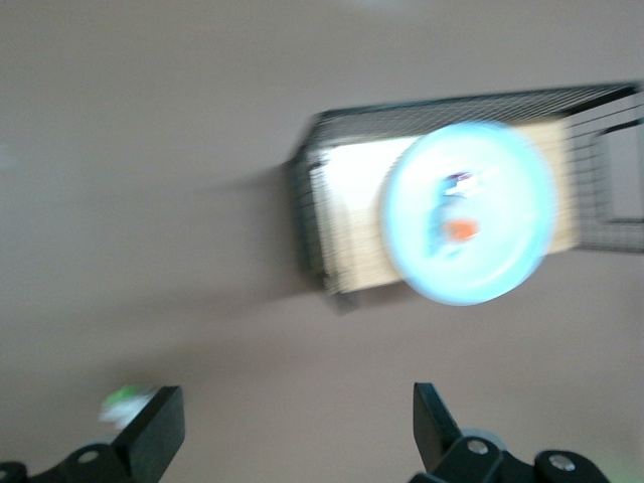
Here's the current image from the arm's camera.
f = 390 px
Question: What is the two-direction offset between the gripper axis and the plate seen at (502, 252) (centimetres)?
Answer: 20.0 to the right and 3.3 up

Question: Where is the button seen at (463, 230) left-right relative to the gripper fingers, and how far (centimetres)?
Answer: 15.3 to the right

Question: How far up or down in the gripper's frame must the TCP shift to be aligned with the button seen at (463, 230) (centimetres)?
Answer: 5.6 up

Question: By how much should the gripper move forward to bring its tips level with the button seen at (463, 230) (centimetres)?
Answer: 24.6

